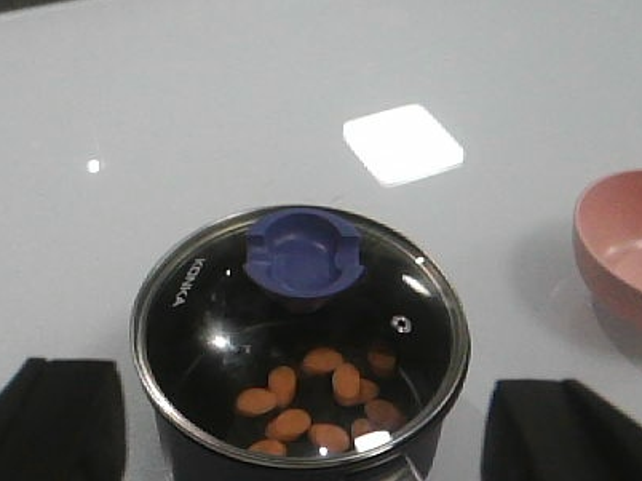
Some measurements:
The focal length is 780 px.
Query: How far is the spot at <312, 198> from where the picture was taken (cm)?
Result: 62 cm.
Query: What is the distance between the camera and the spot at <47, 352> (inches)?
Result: 20 in.
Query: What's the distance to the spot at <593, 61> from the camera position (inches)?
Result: 31 in.
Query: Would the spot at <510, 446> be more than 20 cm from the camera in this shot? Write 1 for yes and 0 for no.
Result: 0
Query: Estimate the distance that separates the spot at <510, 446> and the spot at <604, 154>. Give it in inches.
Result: 24 in.
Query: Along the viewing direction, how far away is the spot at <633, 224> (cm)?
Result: 57 cm.
